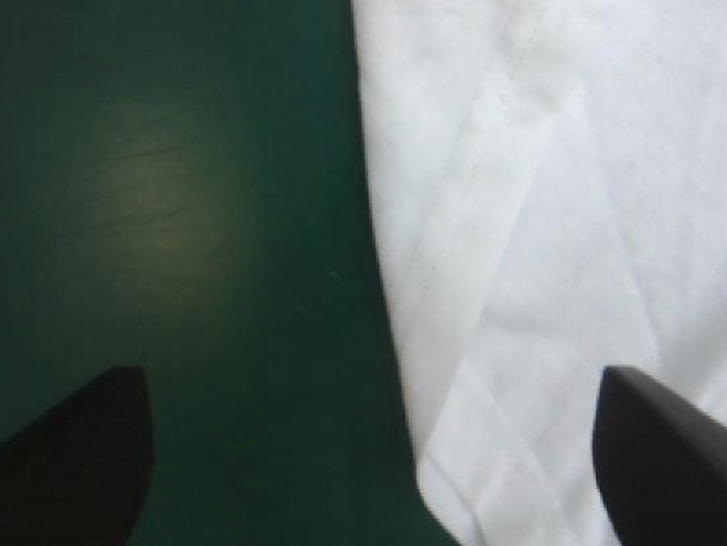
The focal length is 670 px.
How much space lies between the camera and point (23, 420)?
0.205 metres

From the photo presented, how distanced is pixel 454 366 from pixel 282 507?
0.068m

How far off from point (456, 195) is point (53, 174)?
0.109 meters

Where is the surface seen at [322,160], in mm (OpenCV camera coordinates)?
(-11, -29, 174)

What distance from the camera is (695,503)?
0.291 feet

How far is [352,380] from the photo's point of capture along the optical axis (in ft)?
0.626

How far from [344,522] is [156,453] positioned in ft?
0.194

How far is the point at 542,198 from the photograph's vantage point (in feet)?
0.571

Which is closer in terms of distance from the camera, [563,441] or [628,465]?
[628,465]

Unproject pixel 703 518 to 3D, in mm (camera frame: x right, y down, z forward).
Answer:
(43, 31, 87)

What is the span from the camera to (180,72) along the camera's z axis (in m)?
0.171

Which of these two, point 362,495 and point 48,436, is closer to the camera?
point 48,436

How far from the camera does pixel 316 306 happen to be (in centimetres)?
18.6

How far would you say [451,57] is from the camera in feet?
0.540

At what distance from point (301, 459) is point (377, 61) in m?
0.114

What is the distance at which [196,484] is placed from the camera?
0.205 meters
